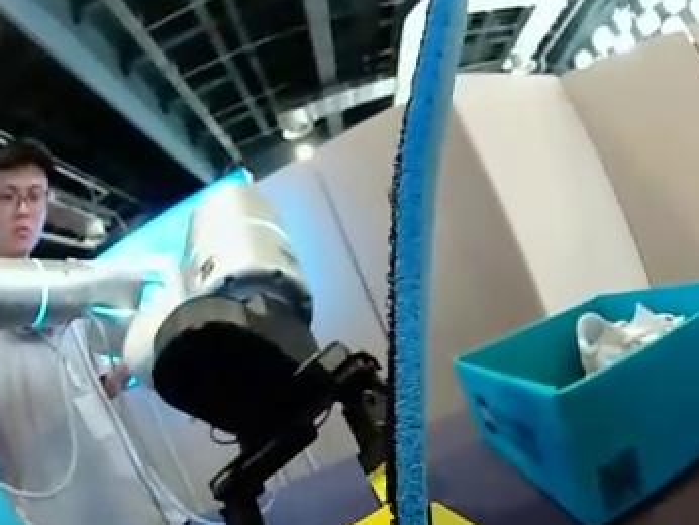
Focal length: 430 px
Q: Find the depth of the spot at (473, 158). Round it. Answer in a sentence.
A: From the lens, the spot at (473, 158) is about 5 feet away.
Q: Determine whether the spot at (639, 91) or the spot at (201, 303) is closer to the camera. Answer in a sentence.
A: Between the spot at (201, 303) and the spot at (639, 91), the nearer to the camera turns out to be the spot at (201, 303).
Q: For this image, determine the depth of the spot at (320, 285). Round it. Answer in a sentence.
A: The spot at (320, 285) appears at a camera distance of 7 feet.
Q: The spot at (132, 471) vs the spot at (514, 386): is the first one farther from the camera? (Y/N)
A: Y
Q: How far is the spot at (350, 53) from me, looking through this camera? Round it. Answer in a sentence.
A: Seen from the camera, the spot at (350, 53) lies at a depth of 17 feet.
Q: How far is the spot at (639, 91) to the spot at (132, 471)? Round it. Answer in a sentence.
A: The segment joining the spot at (639, 91) and the spot at (132, 471) has a length of 8 feet.
Q: Please compute the straight-line distance between the spot at (514, 386) and the spot at (350, 53). Round it. Answer in a sentence.
A: A string stretched from the spot at (514, 386) to the spot at (350, 53) would measure 19 feet.
Q: Now find how far the spot at (320, 285) is from the spot at (473, 158). Round it. Answer in a sentence.
A: The straight-line distance between the spot at (473, 158) and the spot at (320, 285) is 3 feet.
